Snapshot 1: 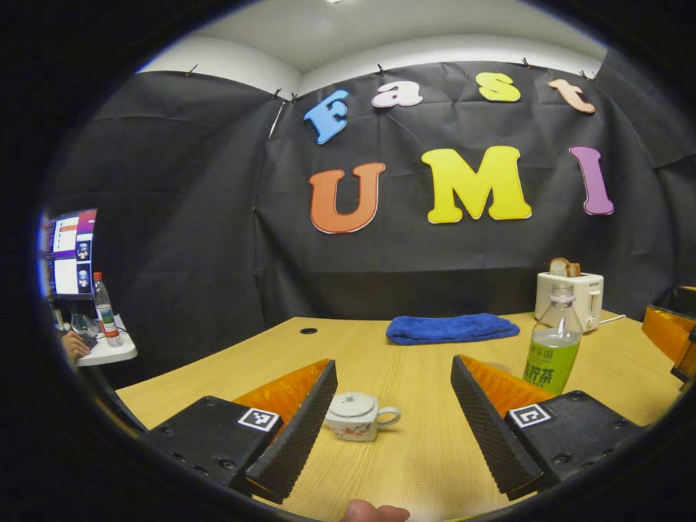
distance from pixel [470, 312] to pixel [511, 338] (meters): 0.211
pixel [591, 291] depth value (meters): 0.273
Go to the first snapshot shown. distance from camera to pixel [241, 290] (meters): 0.891
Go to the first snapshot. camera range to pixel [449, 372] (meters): 0.336
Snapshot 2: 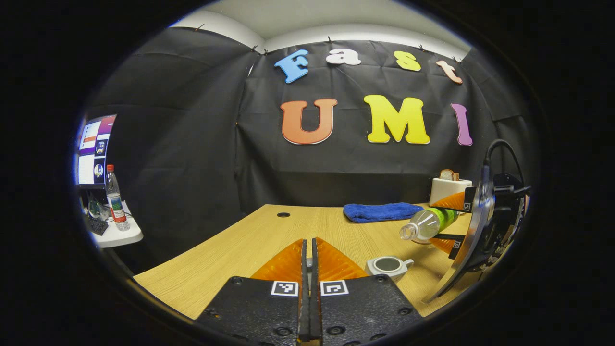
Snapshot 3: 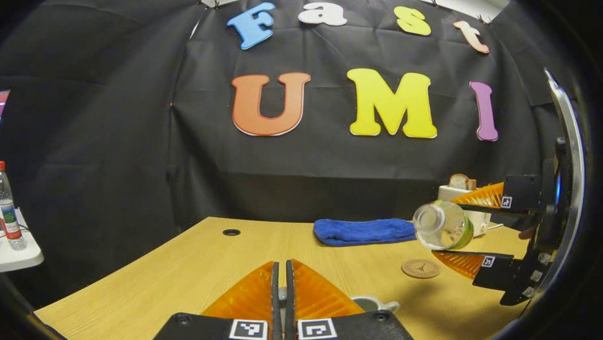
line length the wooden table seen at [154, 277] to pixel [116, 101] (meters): 0.696
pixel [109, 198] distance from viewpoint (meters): 0.504
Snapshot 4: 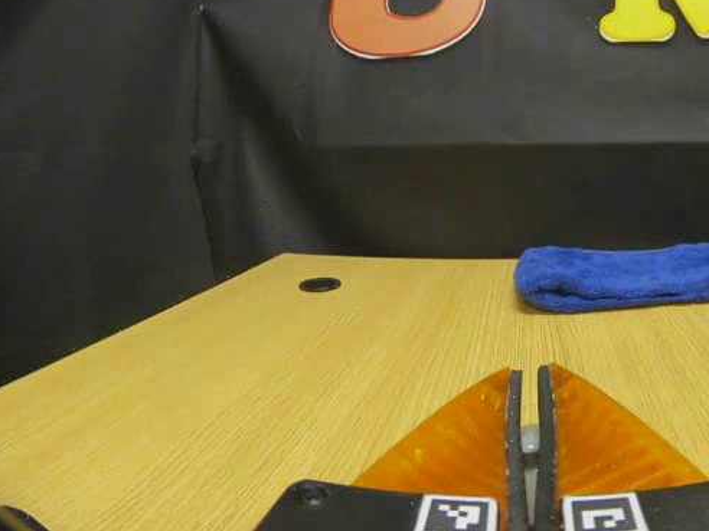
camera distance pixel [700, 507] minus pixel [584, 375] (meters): -0.242
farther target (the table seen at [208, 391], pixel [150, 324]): pixel [150, 324]
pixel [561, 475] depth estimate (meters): 0.089
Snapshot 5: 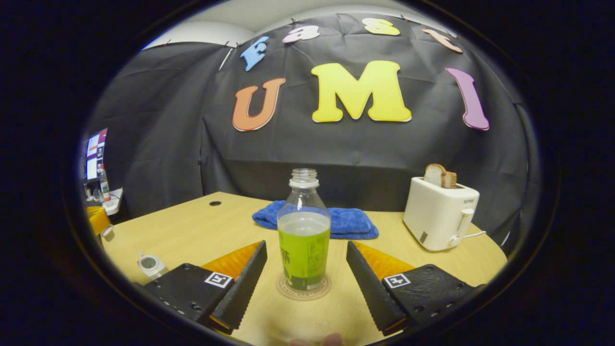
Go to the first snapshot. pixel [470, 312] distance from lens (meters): 0.621
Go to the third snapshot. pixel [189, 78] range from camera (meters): 0.755
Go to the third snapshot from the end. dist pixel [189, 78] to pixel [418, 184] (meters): 1.040
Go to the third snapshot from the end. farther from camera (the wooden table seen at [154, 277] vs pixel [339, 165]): pixel [339, 165]
